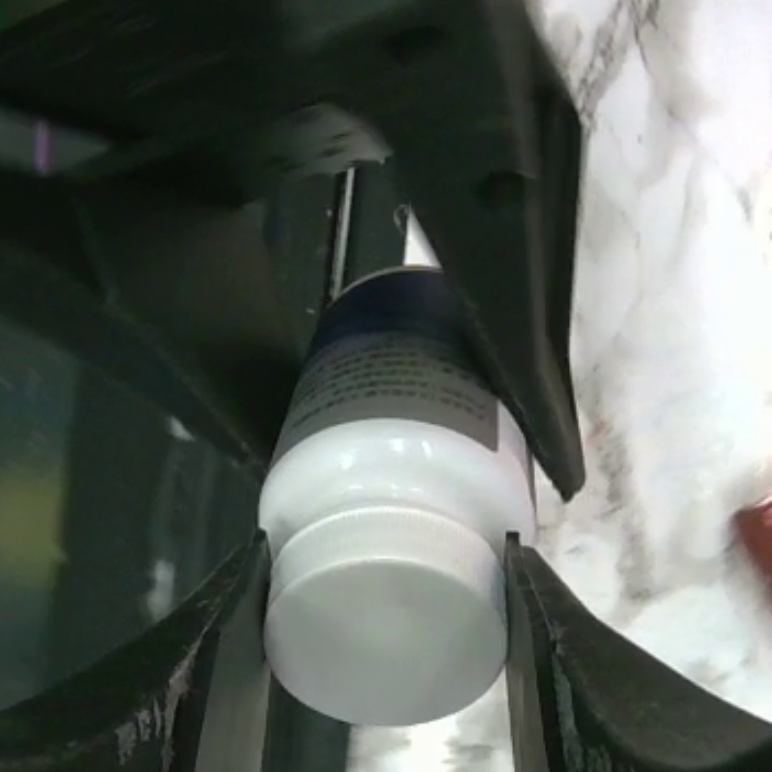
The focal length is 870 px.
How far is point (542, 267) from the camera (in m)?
0.138
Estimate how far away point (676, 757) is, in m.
0.061
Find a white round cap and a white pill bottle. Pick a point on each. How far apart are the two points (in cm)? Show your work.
White round cap: at (388, 605), depth ~ 12.9 cm
White pill bottle: at (399, 489), depth ~ 13.7 cm
Difference in the image plane ~ 1.7 cm
Depth difference = 13.7 - 12.9 = 0.8 cm
Distance = sqrt(difference in the image plane**2 + depth difference**2) = sqrt(1.7**2 + 0.8**2) = 1.9 cm
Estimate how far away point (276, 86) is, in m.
0.125
